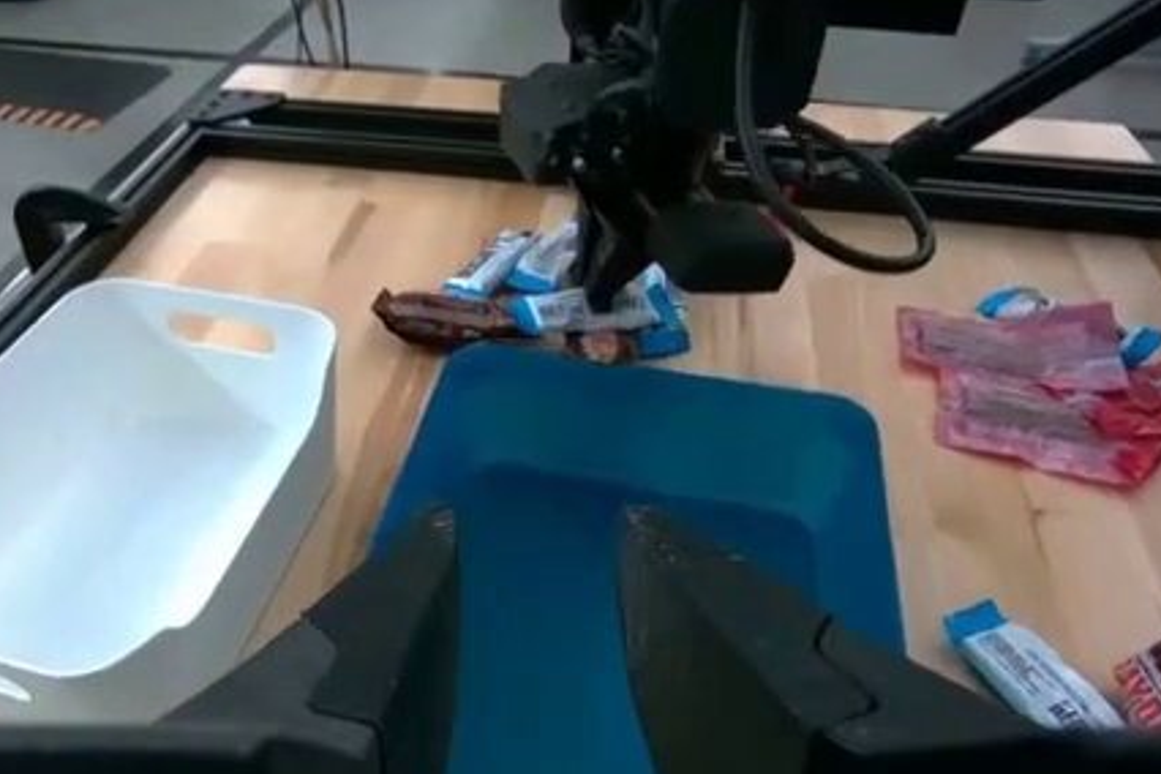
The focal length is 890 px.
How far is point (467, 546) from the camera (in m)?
0.40
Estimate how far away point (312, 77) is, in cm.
78.0
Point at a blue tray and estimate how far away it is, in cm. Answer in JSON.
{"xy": [557, 442], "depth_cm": 41.7}
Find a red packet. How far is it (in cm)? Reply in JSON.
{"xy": [1001, 415], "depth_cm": 45.3}
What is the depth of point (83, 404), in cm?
42.7
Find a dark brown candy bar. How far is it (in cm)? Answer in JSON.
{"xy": [442, 322], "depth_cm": 49.6}
